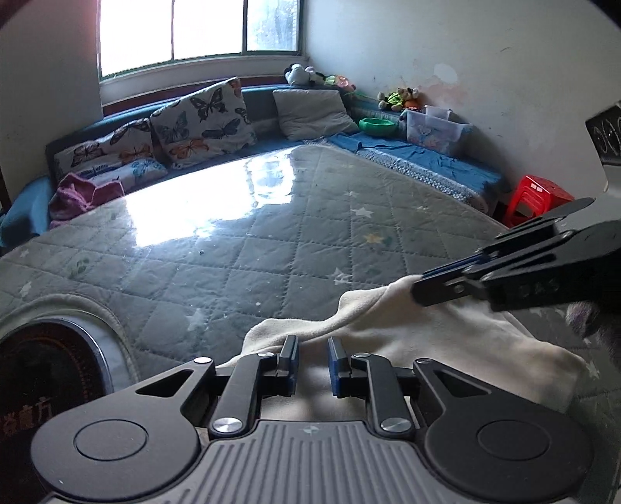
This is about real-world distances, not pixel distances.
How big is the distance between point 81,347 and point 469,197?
1.500m

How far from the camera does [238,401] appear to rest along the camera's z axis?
7.1cm

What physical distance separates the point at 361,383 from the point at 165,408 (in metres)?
0.066

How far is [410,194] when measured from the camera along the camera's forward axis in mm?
411

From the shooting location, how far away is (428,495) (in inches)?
1.49

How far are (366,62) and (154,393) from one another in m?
2.736

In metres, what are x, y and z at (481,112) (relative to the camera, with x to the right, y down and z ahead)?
(1.162, -1.105, 1.503)

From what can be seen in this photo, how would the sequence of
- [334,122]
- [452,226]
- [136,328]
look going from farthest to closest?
[334,122]
[452,226]
[136,328]

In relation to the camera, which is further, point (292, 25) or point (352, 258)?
point (292, 25)

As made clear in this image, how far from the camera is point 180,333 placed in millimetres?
203

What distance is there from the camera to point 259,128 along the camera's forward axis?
180.3 centimetres

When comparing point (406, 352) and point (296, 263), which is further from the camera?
point (296, 263)

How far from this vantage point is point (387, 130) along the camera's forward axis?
184.0 centimetres

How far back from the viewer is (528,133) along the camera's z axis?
1301mm

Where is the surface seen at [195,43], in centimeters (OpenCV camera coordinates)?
(-104.8, -205.2, 180.2)

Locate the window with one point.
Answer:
[202, 35]

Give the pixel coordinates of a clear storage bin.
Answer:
(434, 129)

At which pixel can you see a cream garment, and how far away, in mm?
(427,333), 179 mm

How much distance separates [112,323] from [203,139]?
1.615 meters

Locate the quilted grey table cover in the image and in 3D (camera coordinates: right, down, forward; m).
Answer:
(294, 248), at (-0.018, -0.025, 0.291)

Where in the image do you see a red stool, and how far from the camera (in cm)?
[537, 199], 104.9 cm

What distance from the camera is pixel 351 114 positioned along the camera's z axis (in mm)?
2116
